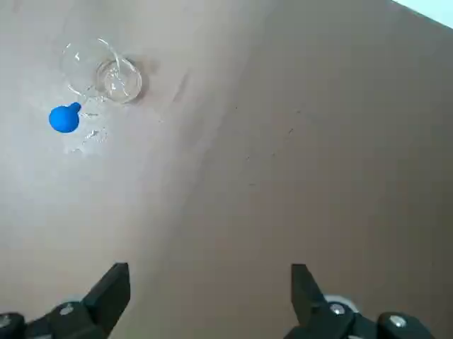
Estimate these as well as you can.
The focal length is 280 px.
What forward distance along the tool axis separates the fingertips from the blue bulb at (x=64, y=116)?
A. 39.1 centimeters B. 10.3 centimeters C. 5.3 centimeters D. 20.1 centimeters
D
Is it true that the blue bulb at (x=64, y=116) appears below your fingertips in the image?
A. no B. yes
A
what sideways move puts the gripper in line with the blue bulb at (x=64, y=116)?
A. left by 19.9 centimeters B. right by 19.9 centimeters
A
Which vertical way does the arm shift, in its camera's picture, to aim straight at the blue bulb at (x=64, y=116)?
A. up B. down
A
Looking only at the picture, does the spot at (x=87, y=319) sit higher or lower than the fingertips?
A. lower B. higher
A
